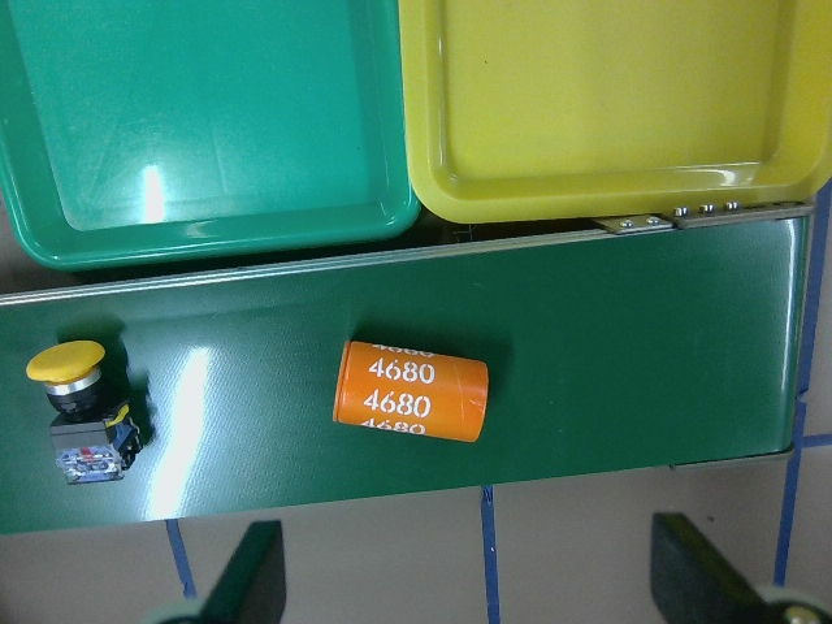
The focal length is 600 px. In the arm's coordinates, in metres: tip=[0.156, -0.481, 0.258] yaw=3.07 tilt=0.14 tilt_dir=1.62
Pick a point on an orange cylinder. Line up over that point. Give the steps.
Orange cylinder: at (406, 390)
Spot straight below the gripper: (433, 329)
Offset right in the picture ≈ -0.017 m
Offset up in the picture ≈ -0.026 m
Picture right, in the arm's axes = (cos(yaw), sin(yaw)) = (cos(3.07), sin(3.07)) = (-0.997, 0.072)
Picture up, in the arm's axes = (-sin(yaw), cos(yaw)) = (-0.072, -0.997)
Move = offset right × picture right + offset up × picture up = -0.017 × (-0.997, 0.072) + (-0.026) × (-0.072, -0.997) = (0.019, 0.025) m
Target = tip + move = (0.156, -0.481) + (0.019, 0.025) = (0.175, -0.456) m
Length of the move = √(0.019² + 0.025²) = 0.031 m
Lined up before moving (within 0.02 m)? 0.031 ≥ 0.02, so no
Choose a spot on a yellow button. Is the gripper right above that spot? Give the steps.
Yellow button: at (65, 363)
Spot straight below the gripper: (433, 329)
Offset right in the picture ≈ -0.200 m
Offset up in the picture ≈ -0.006 m
Picture right, in the arm's axes = (cos(yaw), sin(yaw)) = (cos(3.07), sin(3.07)) = (-0.997, 0.072)
Picture up, in the arm's axes = (-sin(yaw), cos(yaw)) = (-0.072, -0.997)
Move = offset right × picture right + offset up × picture up = -0.200 × (-0.997, 0.072) + (-0.006) × (-0.072, -0.997) = (0.200, -0.008) m
Target = tip + move = (0.156, -0.481) + (0.200, -0.008) = (0.356, -0.489) m
Length of the move = √(0.200² + (-0.008)²) = 0.200 m
Lined up (within 0.02 m)? 0.200 ≥ 0.02, so no
